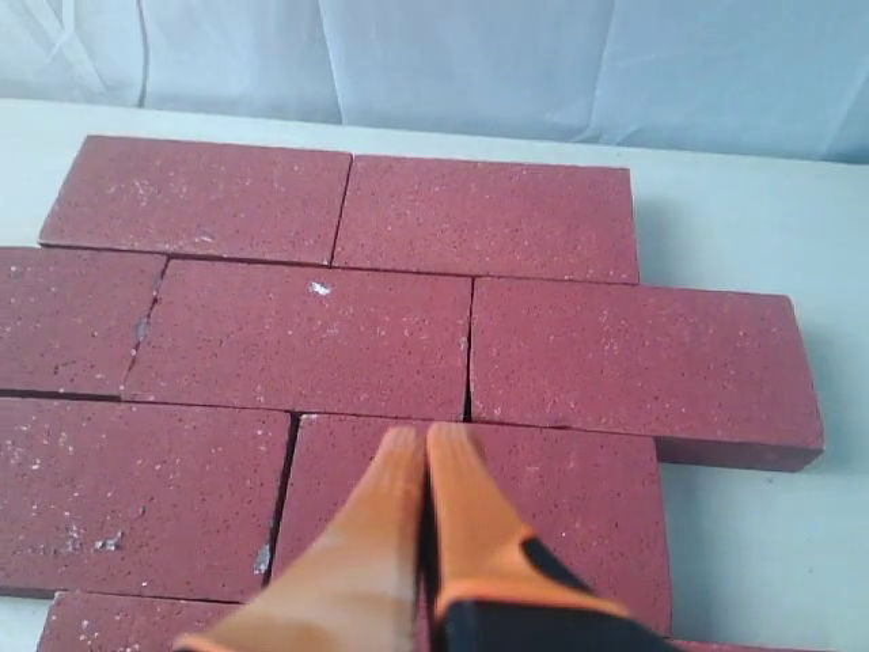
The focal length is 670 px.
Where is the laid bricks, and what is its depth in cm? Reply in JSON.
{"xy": [306, 341], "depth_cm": 49.1}
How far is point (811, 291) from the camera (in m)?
0.569
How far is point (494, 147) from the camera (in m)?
0.672
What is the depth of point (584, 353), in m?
0.483
